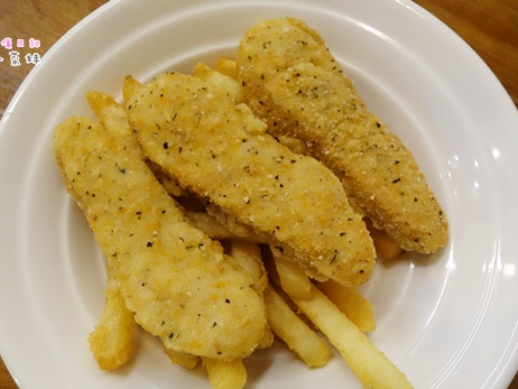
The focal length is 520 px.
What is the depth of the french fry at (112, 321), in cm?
20.0
